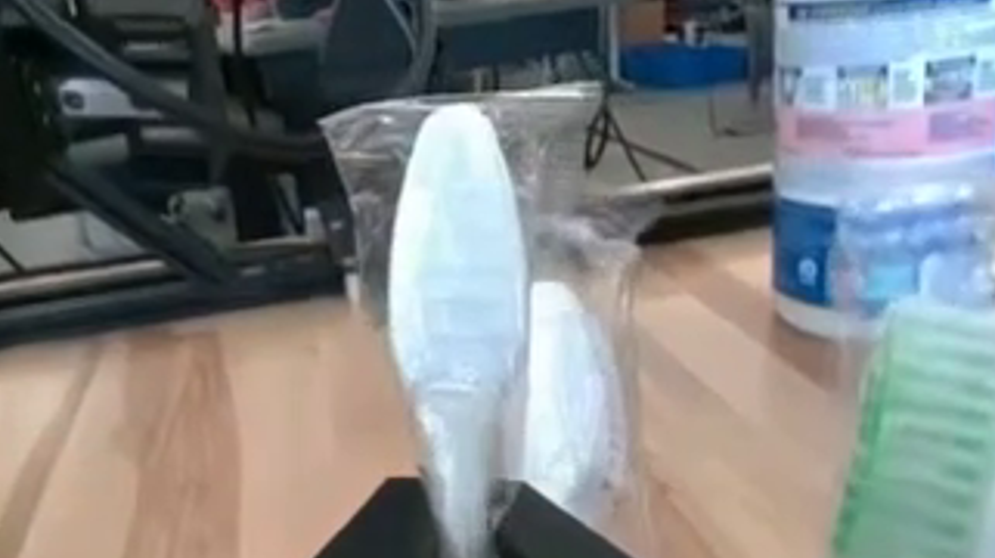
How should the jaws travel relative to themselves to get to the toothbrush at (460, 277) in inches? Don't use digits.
Right: zero inches, up: one inch and forward: zero inches
